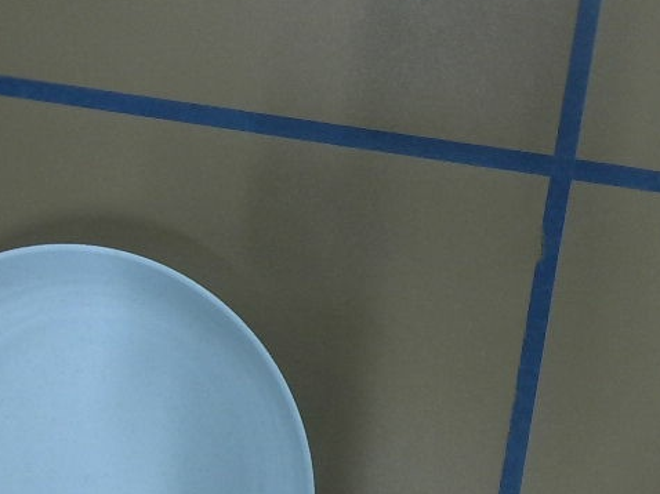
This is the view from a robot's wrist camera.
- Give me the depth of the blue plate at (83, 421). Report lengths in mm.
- 310 mm.
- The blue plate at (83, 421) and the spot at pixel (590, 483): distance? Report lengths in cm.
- 24.3 cm.
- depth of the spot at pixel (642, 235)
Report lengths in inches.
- 11.6 in.
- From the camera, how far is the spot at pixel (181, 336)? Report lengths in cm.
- 30.3 cm.
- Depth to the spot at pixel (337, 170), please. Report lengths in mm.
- 308 mm.
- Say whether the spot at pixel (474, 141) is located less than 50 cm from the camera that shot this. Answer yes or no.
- Yes.
